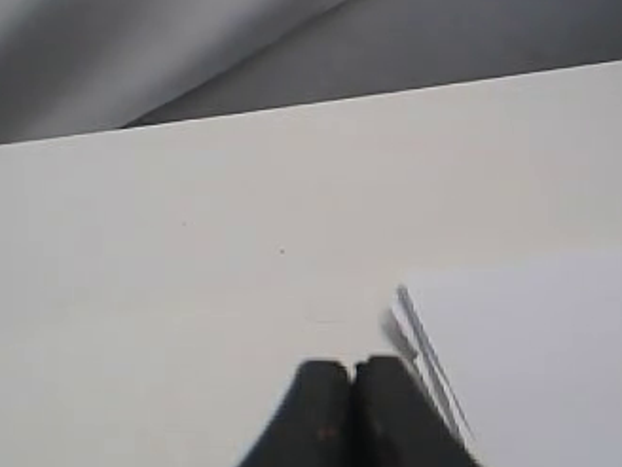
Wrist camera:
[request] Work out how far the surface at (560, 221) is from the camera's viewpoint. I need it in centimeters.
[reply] 53.7 cm
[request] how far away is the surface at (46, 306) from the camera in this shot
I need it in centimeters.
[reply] 50.1 cm
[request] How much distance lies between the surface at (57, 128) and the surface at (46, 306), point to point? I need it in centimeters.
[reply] 45.8 cm
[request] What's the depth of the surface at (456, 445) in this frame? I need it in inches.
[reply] 3.6 in
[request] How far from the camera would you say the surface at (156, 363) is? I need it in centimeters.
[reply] 45.3 cm
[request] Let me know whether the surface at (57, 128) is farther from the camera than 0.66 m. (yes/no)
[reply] yes
